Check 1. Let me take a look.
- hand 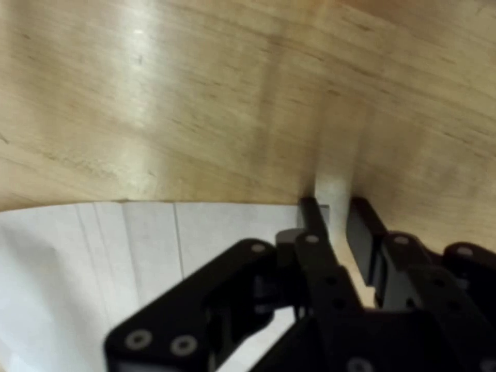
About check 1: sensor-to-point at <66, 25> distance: 15.7 centimeters.
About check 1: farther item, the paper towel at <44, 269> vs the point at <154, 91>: The paper towel at <44, 269>.
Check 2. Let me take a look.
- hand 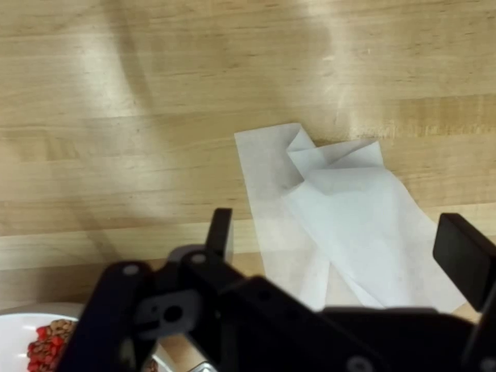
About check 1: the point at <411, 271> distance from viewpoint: 10.1 centimeters.
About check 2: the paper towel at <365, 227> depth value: 27.5 centimeters.
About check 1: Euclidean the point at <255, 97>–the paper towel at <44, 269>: 13.9 centimeters.
